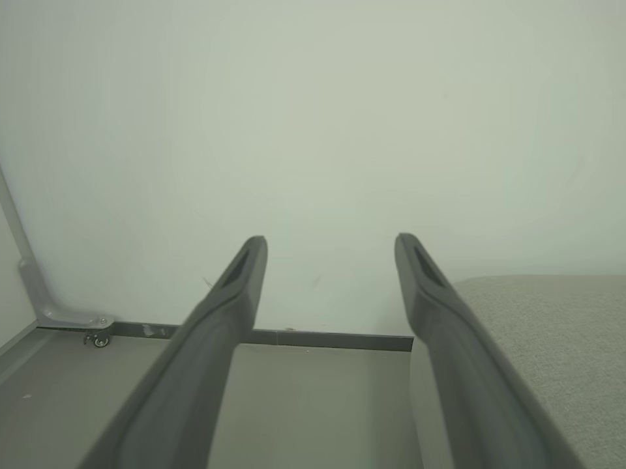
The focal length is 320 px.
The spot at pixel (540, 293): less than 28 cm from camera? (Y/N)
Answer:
N.
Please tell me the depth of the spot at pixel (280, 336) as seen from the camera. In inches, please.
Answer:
~33.8 in.
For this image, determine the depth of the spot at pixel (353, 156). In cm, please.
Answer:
~65.1 cm.
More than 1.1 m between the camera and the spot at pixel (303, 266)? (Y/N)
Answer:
N.
